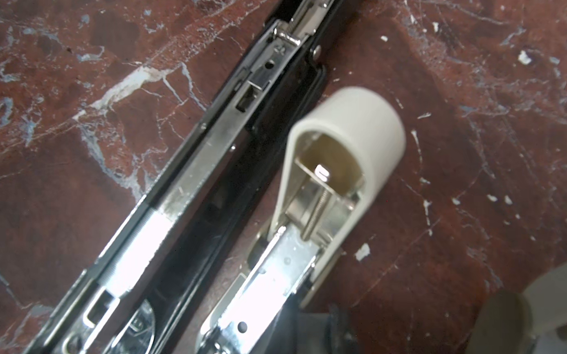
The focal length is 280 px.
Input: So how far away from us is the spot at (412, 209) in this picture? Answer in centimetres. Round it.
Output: 11
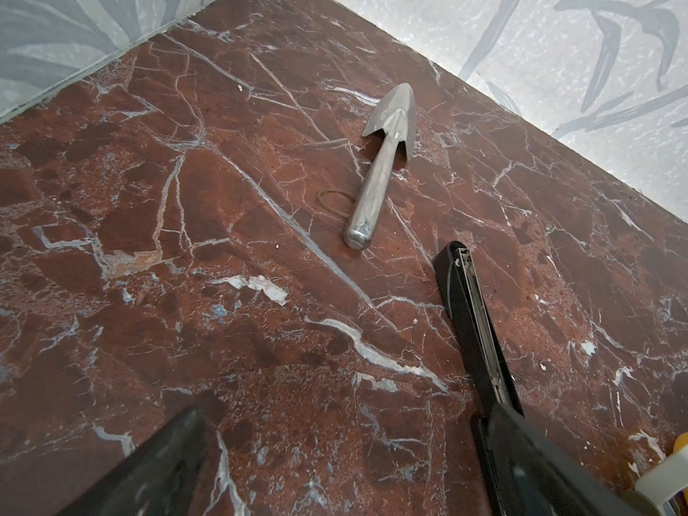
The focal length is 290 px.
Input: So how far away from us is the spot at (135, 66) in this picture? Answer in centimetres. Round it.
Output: 28
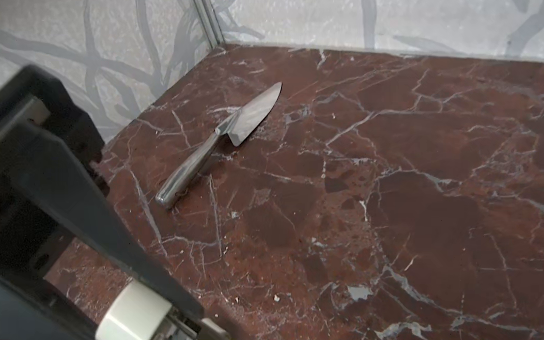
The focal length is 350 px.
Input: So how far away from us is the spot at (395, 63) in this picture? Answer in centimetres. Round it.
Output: 57
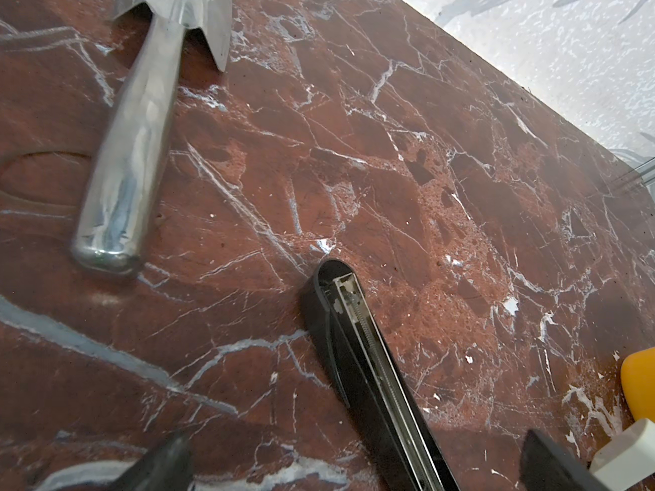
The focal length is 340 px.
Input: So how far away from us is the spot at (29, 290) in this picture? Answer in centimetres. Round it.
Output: 14
